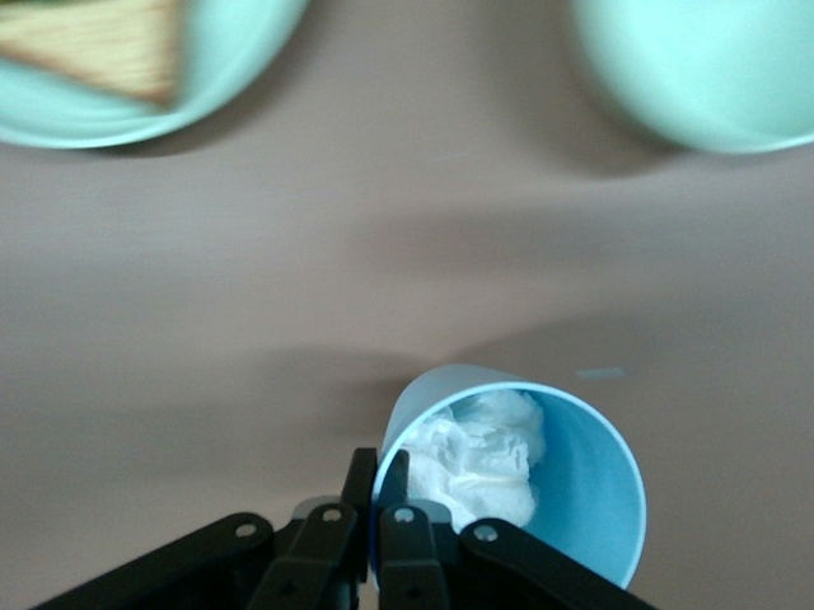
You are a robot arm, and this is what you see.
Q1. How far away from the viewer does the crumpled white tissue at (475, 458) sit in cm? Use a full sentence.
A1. The crumpled white tissue at (475, 458) is at a depth of 19.5 cm.

